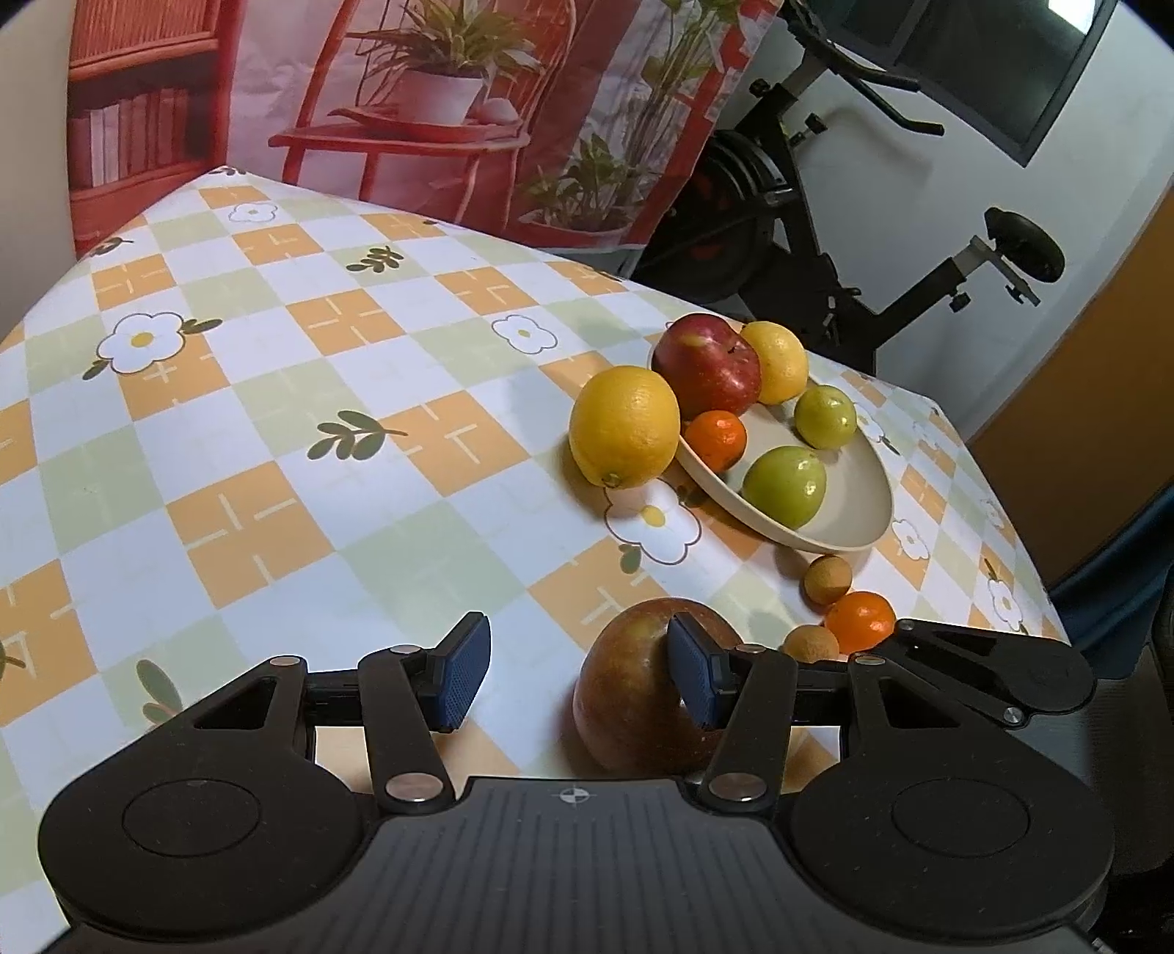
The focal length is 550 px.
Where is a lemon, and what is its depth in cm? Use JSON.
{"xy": [625, 415], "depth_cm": 24.7}
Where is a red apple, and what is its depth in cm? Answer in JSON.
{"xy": [706, 362], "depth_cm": 29.7}
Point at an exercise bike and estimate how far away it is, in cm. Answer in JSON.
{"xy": [715, 246], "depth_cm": 126.2}
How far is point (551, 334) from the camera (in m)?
0.355
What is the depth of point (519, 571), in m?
0.231
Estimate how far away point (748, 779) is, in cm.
6.2
